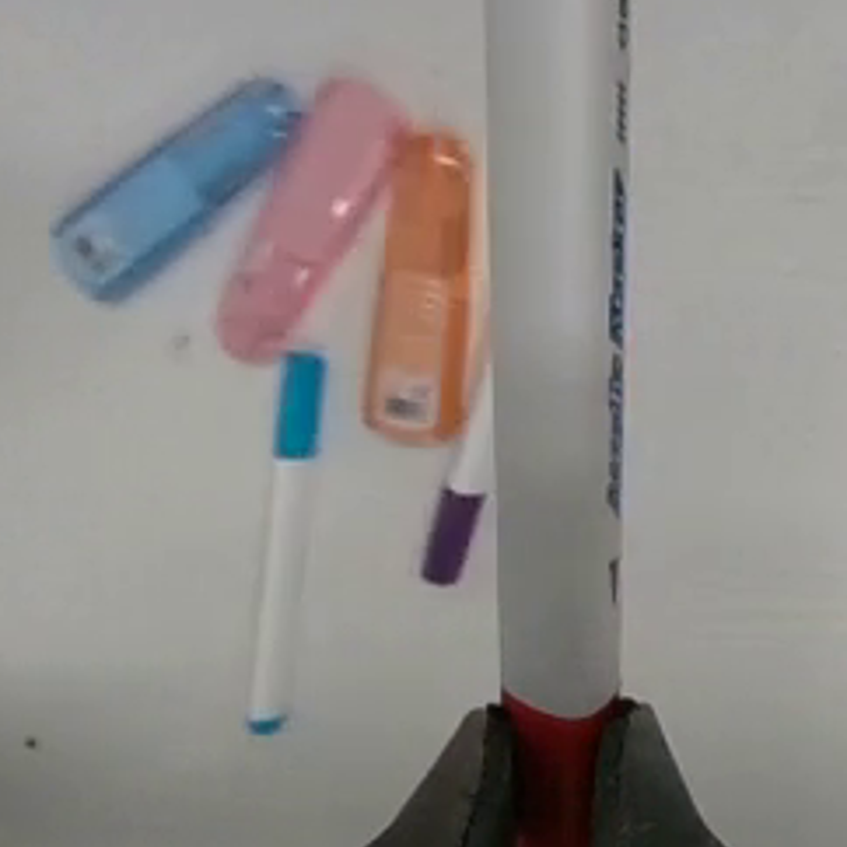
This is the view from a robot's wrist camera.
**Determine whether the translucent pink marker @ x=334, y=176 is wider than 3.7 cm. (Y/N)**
N

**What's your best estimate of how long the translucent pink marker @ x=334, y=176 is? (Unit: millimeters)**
Around 86 mm long.

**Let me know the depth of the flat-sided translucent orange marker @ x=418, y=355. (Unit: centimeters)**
The camera is 38.6 cm from the flat-sided translucent orange marker @ x=418, y=355.

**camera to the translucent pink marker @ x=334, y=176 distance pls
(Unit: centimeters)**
Roughly 37.6 cm.

